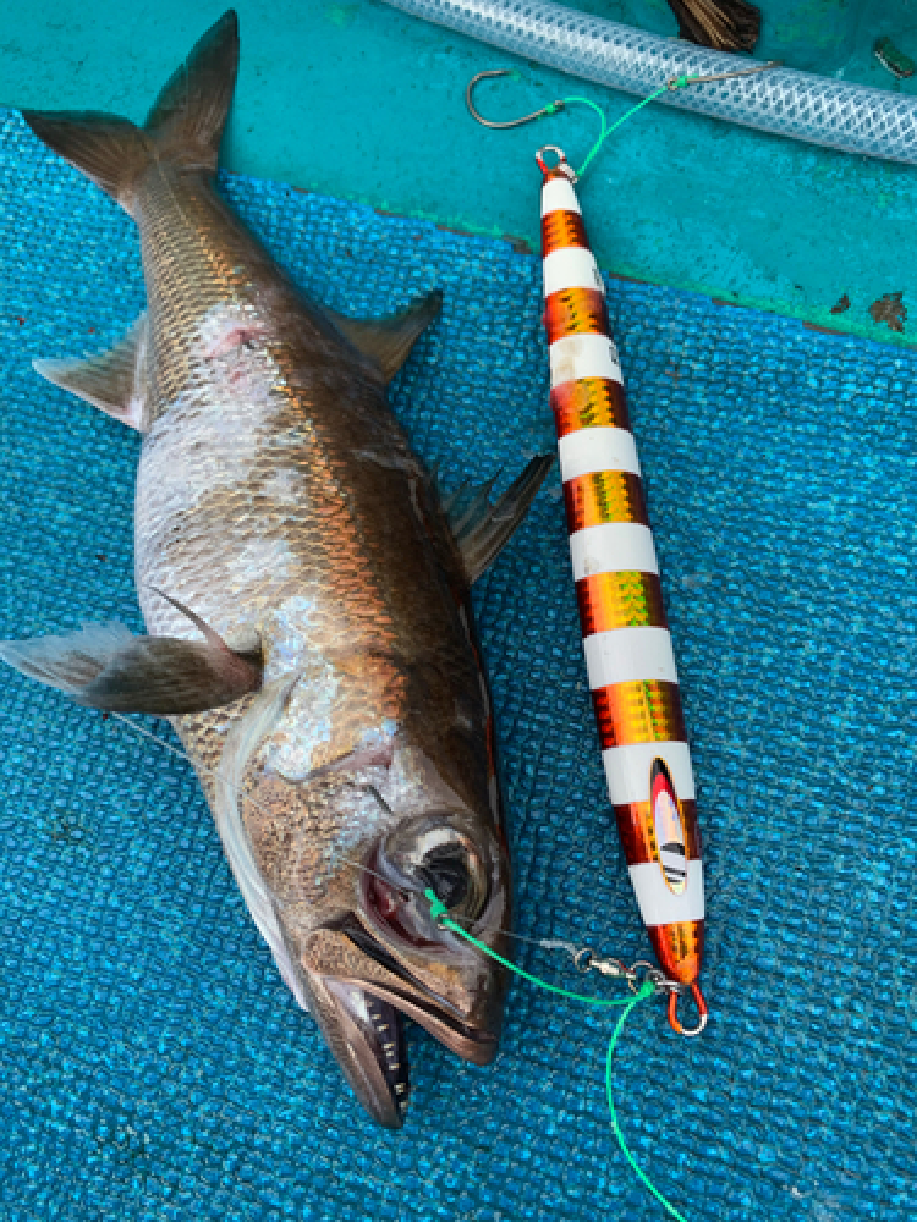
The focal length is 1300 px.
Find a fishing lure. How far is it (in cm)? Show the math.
Pixel: (619, 575)
Edge pixels: (561, 106), (678, 1030)
Apparent size = √((678 - 561)² + (1030 - 106)²) = 931 px
Real size ≈ 24.5 cm
Depth = focal length · real size / apparent size = 1300 · 24.5 / 931 = 34.2 cm
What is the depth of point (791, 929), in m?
0.34
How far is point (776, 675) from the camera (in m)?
0.36
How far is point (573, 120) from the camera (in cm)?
42.1
